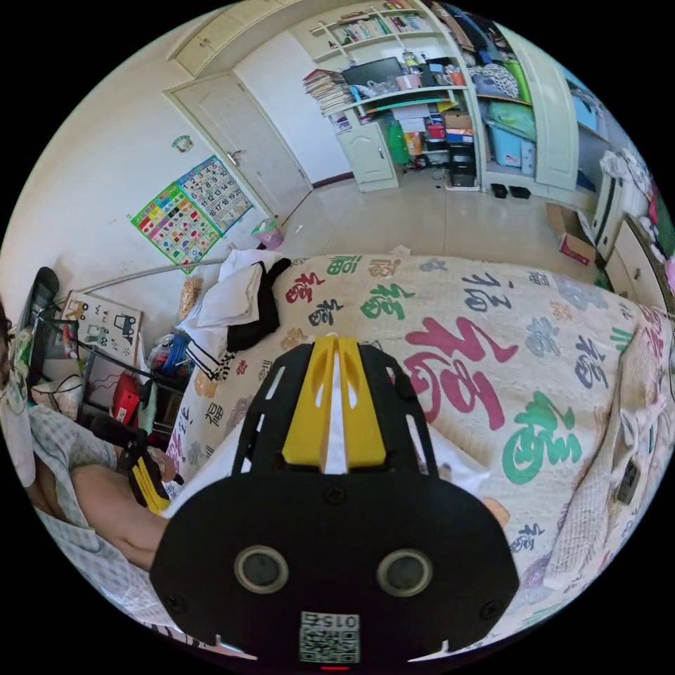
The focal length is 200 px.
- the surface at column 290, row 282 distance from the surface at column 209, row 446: 59.9 centimetres.
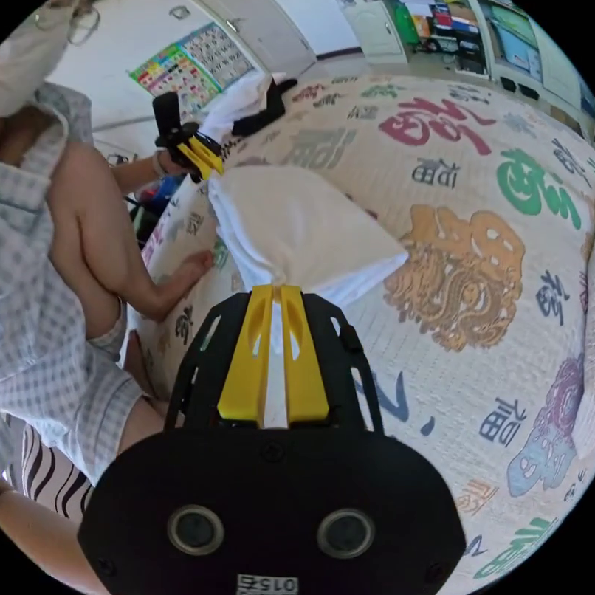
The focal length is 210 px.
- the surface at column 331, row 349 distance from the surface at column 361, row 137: 45.5 centimetres.
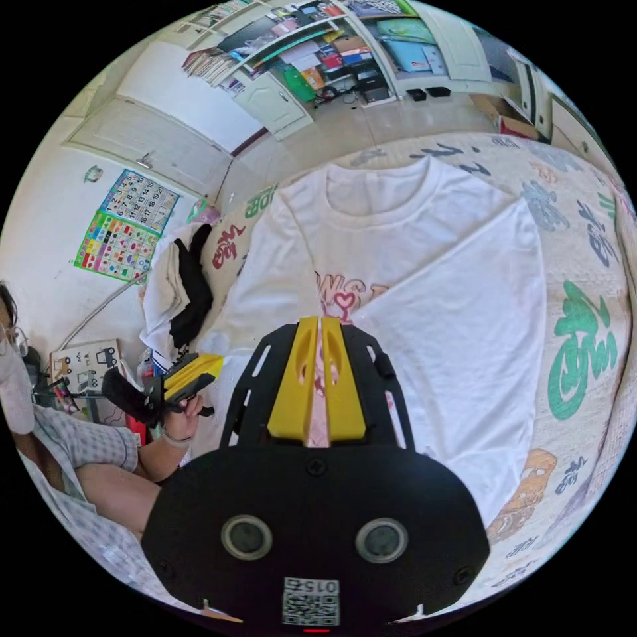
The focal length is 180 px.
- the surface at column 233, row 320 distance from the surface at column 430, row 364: 34.4 centimetres.
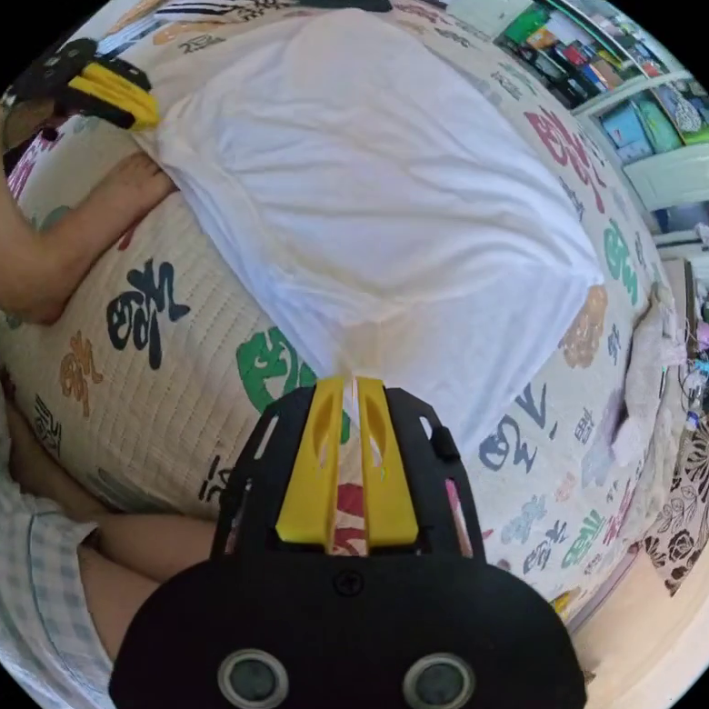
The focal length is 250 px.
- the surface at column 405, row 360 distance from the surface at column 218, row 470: 19.3 centimetres.
